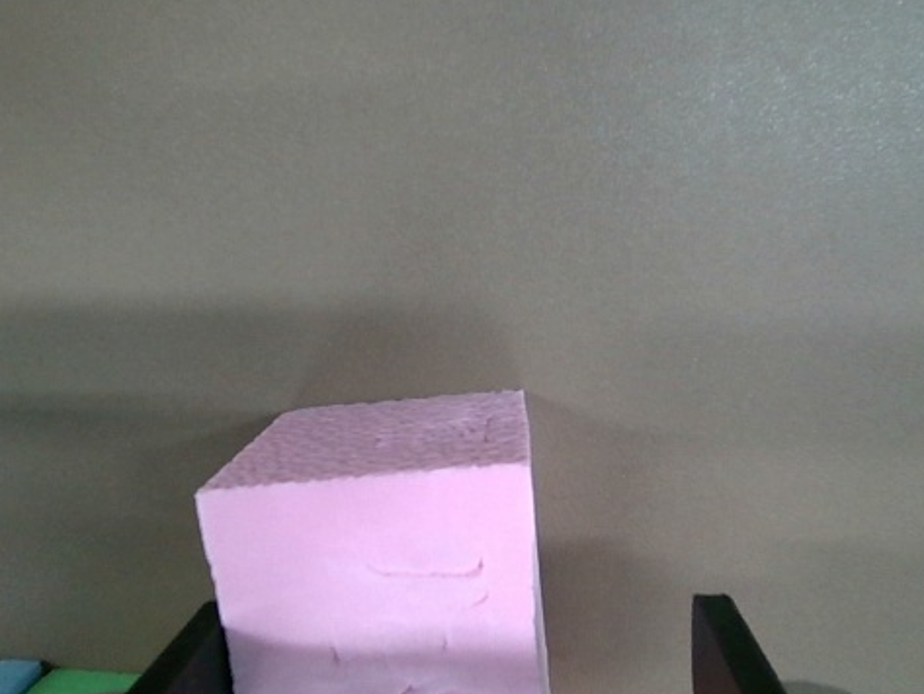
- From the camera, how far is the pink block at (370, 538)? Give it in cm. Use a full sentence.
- From the lens, the pink block at (370, 538) is about 12.8 centimetres away.
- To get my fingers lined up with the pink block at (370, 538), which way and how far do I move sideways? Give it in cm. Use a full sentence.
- Taken left-right from the claw, the pink block at (370, 538) is located 1.5 centimetres to the left.
